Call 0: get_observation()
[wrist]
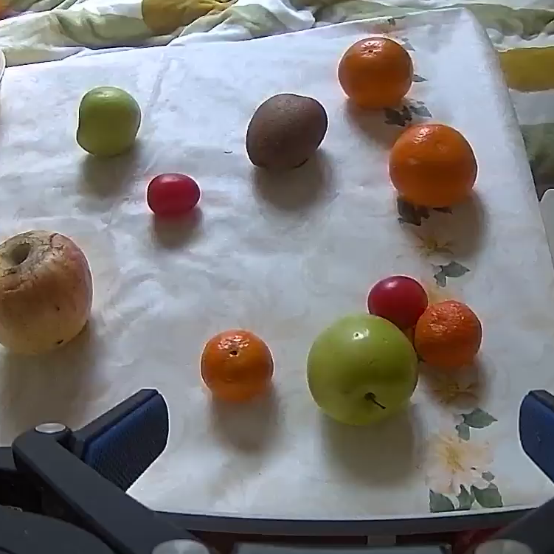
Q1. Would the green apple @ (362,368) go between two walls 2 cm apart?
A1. No

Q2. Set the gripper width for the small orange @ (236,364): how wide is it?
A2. Around 4 cm across.

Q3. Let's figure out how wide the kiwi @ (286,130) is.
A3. 5 cm or so.

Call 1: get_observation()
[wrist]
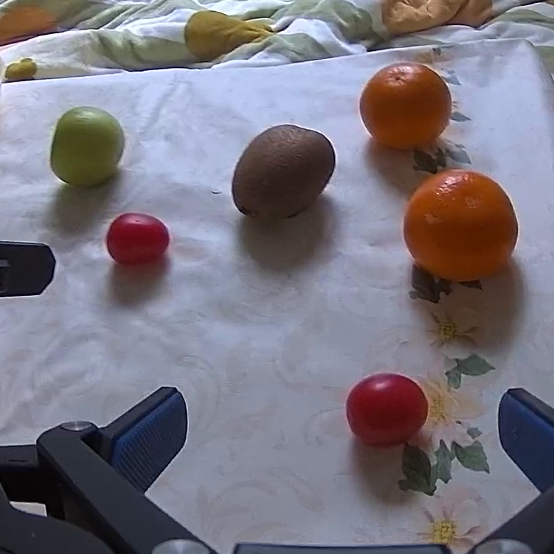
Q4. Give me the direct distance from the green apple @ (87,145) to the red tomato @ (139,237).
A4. roughly 8 cm

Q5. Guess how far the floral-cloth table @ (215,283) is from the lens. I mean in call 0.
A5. Approximately 32 cm.

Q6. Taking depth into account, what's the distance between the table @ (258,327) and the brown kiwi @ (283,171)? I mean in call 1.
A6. Estimated: 8 cm.

